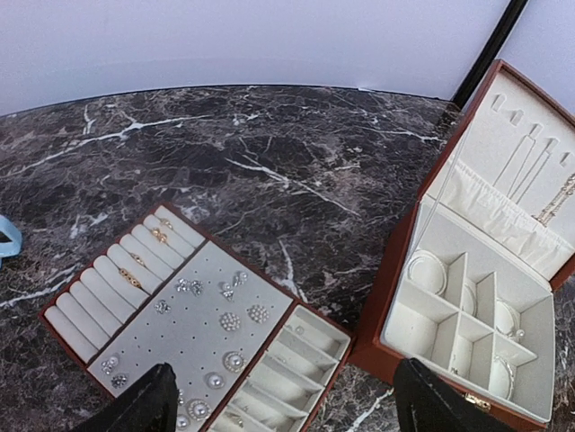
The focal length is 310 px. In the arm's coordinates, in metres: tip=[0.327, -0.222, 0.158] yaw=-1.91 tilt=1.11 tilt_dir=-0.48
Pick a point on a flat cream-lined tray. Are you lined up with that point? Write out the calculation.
Flat cream-lined tray: pixel (310, 315)
Spot straight below the gripper: (240, 404)
Gap right in the picture: about 0.054 m
Gap up in the picture: about 0.072 m
Picture right, in the arm's axes = (cos(yaw), sin(yaw)) = (cos(-1.91), sin(-1.91)) = (-0.333, -0.943)
Picture up, in the arm's axes = (-sin(yaw), cos(yaw)) = (0.943, -0.333)
Move = gap right * picture right + gap up * picture up = 0.054 * (-0.333, -0.943) + 0.072 * (0.943, -0.333) = (0.050, -0.075) m
Target = tip + move = (0.327, -0.222) + (0.050, -0.075) = (0.377, -0.297) m
Length of the move = sqrt(0.050^2 + (-0.075)^2) = 0.090 m
Lined up (within 0.02 m)? 0.090 >= 0.02, so no
